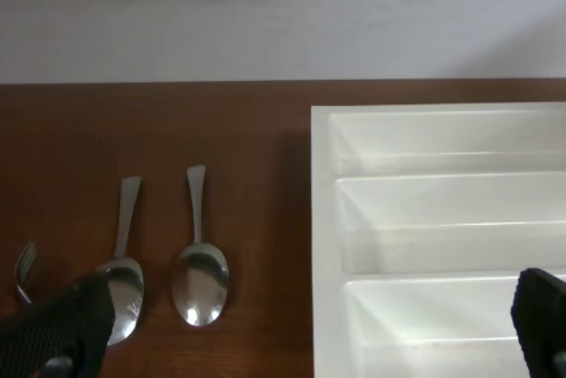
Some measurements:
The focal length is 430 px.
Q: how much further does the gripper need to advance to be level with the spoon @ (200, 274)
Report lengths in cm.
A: 15.7cm
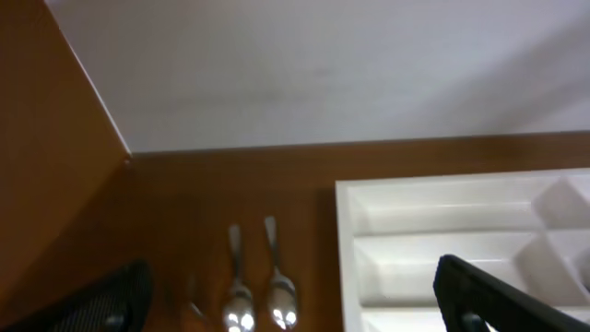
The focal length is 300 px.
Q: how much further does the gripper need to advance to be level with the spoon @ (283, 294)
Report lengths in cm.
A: 21.2cm
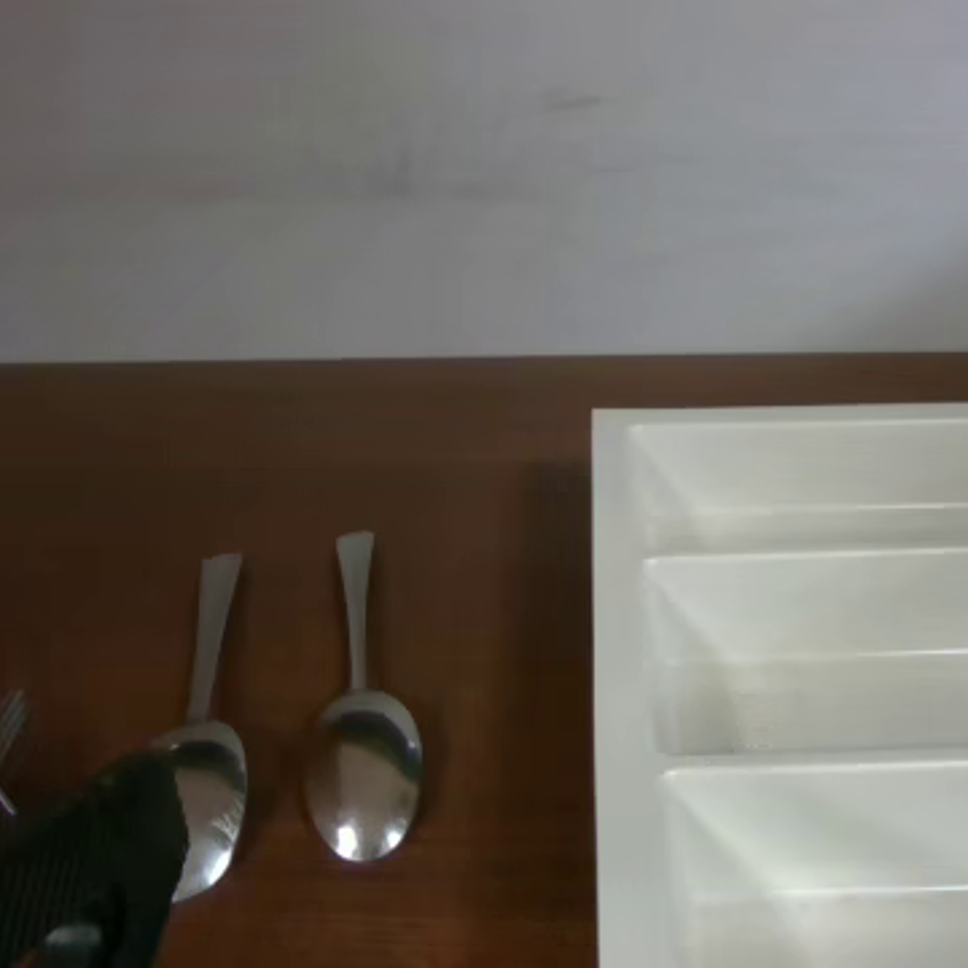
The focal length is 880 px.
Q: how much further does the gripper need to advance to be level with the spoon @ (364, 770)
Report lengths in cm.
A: 15.2cm
